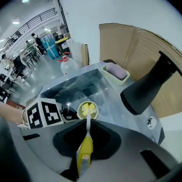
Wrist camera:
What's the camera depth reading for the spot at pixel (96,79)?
33.5 cm
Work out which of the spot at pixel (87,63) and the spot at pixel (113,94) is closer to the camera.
the spot at pixel (113,94)
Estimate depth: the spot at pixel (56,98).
31.0 cm
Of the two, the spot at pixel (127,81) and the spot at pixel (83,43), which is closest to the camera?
the spot at pixel (127,81)
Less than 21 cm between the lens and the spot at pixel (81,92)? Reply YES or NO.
NO
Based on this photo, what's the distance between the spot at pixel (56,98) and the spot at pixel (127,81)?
41.3 cm
